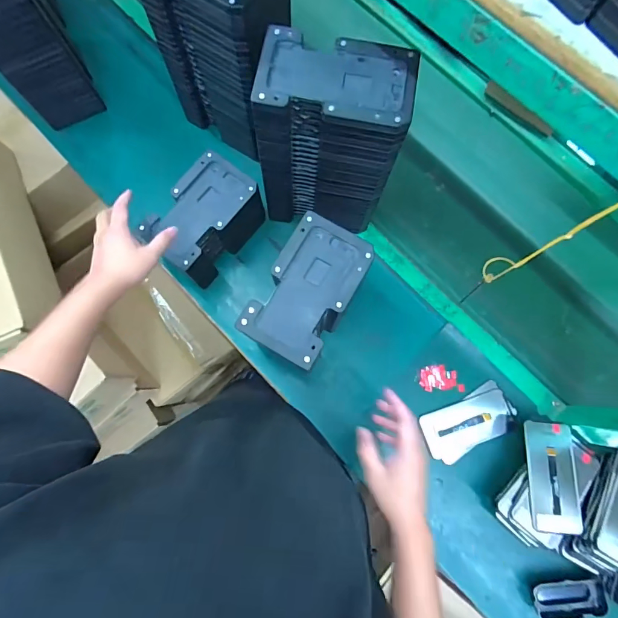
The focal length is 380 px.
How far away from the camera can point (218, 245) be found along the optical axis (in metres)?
0.715

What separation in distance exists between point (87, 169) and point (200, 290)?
1.386 ft

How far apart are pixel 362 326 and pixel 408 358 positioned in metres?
0.099

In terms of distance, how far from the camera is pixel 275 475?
1.048 feet

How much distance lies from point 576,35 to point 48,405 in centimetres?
52.5

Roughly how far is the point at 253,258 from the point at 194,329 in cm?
36.2

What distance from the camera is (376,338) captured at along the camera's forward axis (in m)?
0.695

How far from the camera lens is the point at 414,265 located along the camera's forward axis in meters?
0.723

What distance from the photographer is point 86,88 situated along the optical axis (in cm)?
75.4

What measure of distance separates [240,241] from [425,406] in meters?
0.453

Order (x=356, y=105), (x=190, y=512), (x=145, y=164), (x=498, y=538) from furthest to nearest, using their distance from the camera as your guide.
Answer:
(x=145, y=164)
(x=498, y=538)
(x=356, y=105)
(x=190, y=512)

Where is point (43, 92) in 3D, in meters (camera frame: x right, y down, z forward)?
(-0.487, -0.398, 0.697)

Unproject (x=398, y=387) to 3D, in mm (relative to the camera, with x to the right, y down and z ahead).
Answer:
(158, 140, 676)

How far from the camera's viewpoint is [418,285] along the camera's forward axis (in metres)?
0.712

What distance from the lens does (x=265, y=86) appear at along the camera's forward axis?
45.1 cm

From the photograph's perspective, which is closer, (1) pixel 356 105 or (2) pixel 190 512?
(2) pixel 190 512

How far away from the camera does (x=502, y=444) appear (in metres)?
0.664

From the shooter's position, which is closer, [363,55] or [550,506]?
[363,55]

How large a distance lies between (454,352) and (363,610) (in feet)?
1.558

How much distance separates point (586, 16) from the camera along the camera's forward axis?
27.4 centimetres

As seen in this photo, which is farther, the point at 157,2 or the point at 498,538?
the point at 498,538

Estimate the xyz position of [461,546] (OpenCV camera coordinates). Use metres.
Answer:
(0.250, 0.389, 0.623)

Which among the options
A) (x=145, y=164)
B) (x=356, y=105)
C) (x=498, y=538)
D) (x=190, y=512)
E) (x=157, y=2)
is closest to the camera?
(x=190, y=512)
